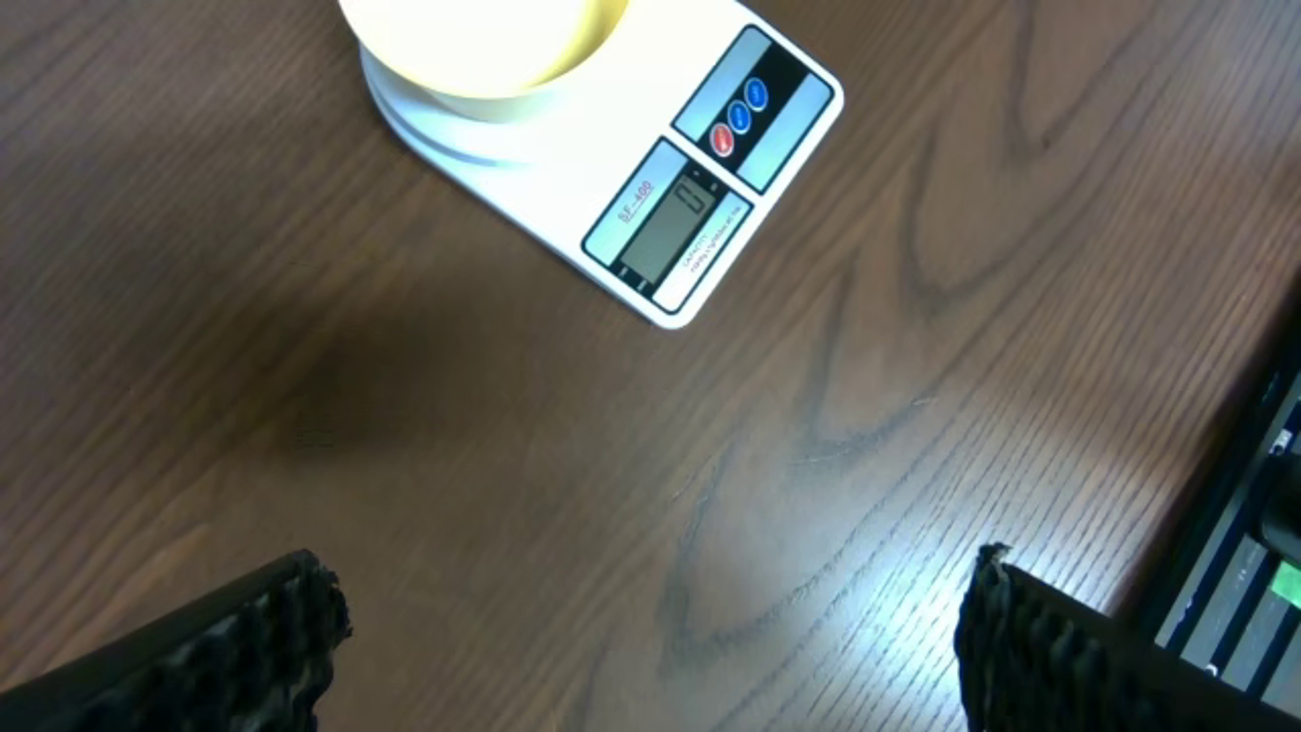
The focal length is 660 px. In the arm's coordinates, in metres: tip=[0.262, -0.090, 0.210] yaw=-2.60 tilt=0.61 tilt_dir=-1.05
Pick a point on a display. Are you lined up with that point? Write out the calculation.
Display: pixel (684, 210)
Spot straight below the gripper: (644, 508)
Offset right in the picture ≈ 0.017 m
Offset up in the picture ≈ 0.138 m
Picture right, in the arm's axes = (cos(yaw), sin(yaw)) = (cos(-2.60), sin(-2.60)) = (-0.857, -0.516)
Picture up, in the arm's axes = (-sin(yaw), cos(yaw)) = (0.516, -0.857)
Move = offset right · picture right + offset up · picture up = 0.017 · (-0.857, -0.516) + 0.138 · (0.516, -0.857) = (0.057, -0.127) m
Target = tip + move = (0.262, -0.090) + (0.057, -0.127) = (0.319, -0.217) m
Distance to move = √(0.057² + (-0.127)²) = 0.139 m
Lined up (within 0.02 m)? 0.139 ≥ 0.02, so no
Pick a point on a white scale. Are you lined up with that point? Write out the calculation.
White scale: pixel (643, 171)
Spot straight below the gripper: (644, 508)
Offset right in the picture ≈ -0.002 m
Offset up in the picture ≈ 0.155 m
Picture right, in the arm's axes = (cos(yaw), sin(yaw)) = (cos(-2.60), sin(-2.60)) = (-0.857, -0.516)
Picture up, in the arm's axes = (-sin(yaw), cos(yaw)) = (0.516, -0.857)
Move = offset right · picture right + offset up · picture up = -0.002 · (-0.857, -0.516) + 0.155 · (0.516, -0.857) = (0.082, -0.132) m
Target = tip + move = (0.262, -0.090) + (0.082, -0.132) = (0.344, -0.222) m
Distance to move = √(0.082² + (-0.132)²) = 0.155 m
Lined up (within 0.02 m)? 0.155 ≥ 0.02, so no
